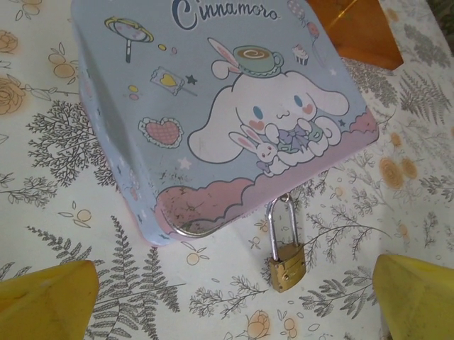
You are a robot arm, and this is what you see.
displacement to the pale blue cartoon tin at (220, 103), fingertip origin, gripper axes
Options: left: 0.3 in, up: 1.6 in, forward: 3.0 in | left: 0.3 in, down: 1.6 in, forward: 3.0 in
left: 0.3 in, up: 1.6 in, forward: 3.0 in
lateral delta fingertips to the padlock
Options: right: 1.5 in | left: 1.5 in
right: 1.5 in
